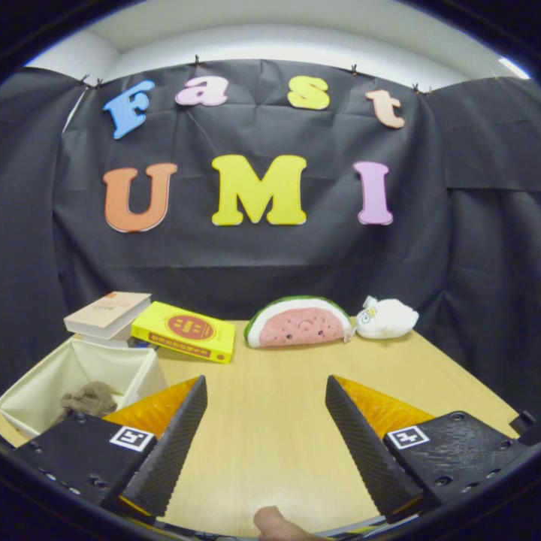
Taking the tan book at <109, 314> as the fixed target, in which direction, right or left, must the small white plush at <385, 318> travel within the frame?
left
Seen from the wrist camera, is moving the yellow book at <185, 331> toward the small white plush at <385, 318> a move to the right or to the left?
right
Which side is the yellow book at <185, 331> on compared to the watermelon-slice plush at <298, 323> in the image, right or left?
left
